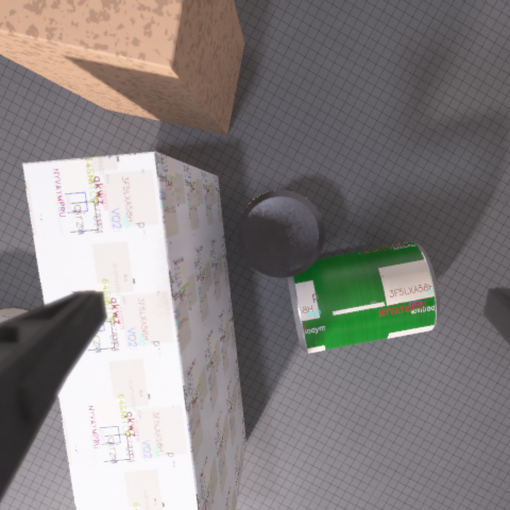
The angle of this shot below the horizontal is 82 degrees.
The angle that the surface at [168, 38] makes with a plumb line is 89 degrees.
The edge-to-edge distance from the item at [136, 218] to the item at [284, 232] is 2.6 centimeters.
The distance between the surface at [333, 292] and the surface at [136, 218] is 17.0 centimeters.
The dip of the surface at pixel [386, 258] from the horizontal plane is 57 degrees.
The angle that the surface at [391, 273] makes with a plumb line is 56 degrees.
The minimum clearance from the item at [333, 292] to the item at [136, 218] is 5.3 centimeters.
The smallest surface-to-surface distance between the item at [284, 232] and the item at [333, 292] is 0.5 centimeters.
